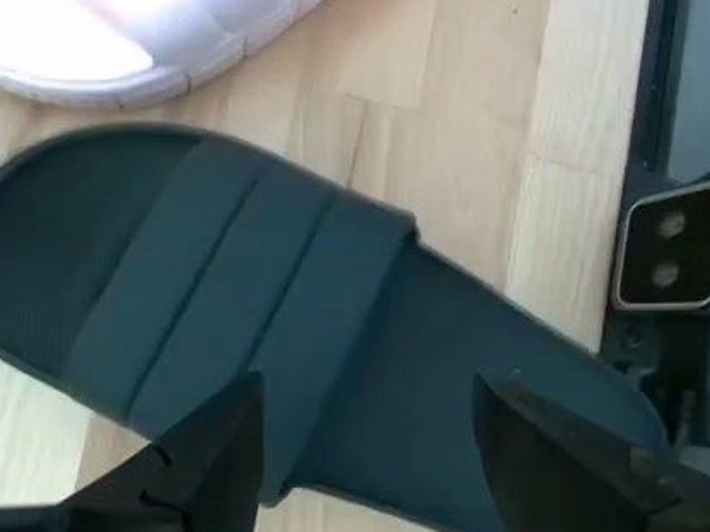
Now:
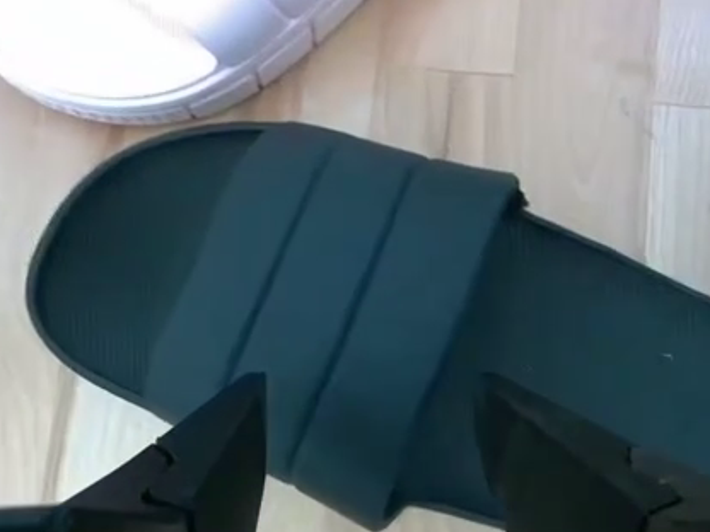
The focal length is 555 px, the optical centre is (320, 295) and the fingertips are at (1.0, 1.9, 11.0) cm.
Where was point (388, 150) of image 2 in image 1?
[310, 179]
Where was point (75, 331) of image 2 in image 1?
out of view
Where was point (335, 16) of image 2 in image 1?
[267, 35]
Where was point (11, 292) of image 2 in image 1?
out of view
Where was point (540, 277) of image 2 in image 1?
[420, 292]
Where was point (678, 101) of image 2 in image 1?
[544, 155]
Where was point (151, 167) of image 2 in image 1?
[80, 159]
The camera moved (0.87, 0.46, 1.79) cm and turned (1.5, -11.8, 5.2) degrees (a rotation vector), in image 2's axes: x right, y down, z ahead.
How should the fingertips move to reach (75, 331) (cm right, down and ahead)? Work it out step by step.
In image 1: out of view, so can't triangulate
Estimated depth: about 16.2 cm
Right of the camera = (x - centre x) * depth / focal length = (75 - 320) * 16.2 / 555 = -7.2 cm
Down from the camera = (y - centre y) * depth / focal length = (331 - 295) * 16.2 / 555 = 1.1 cm
From the fingertips = (right, down, depth) - fingertips = (-7.2, 1.1, 16.2) - (1.0, 1.9, 11.0) = (-8.2, -0.8, 5.2) cm
Would the fingertips close on that exact spot? no
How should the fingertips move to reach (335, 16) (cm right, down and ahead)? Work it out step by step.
In image 1: (267, 35)
Lens distortion: small
Corrected for the turn = (267, 35) rotated by (-1.5, 11.8, -5.2) degrees = (359, 54)
Disparity in y = 54 - 16 = 38 px
Pixels from centre = 54 - 295 = -241 px
Depth = (focal length * move down - pixels from centre * move ahead) / disparity = (555 * 0.46 - (-241) * 1.79) / 38 = (255.3 - (-431.39)) / 38 = 686.69 / 38 = 18.1 cm
Right of the camera = (x - centre x) * depth / focal length = (335 - 320) * 18.1 / 555 = 0.5 cm
Down from the camera = (y - centre y) * depth / focal length = (16 - 295) * 18.1 / 555 = -9.1 cm
From the fingertips = (right, down, depth) - fingertips = (0.5, -9.1, 18.1) - (1.0, 1.9, 11.0) = (-0.5, -11.0, 7.1) cm
Would the fingertips close on that exact spot? no
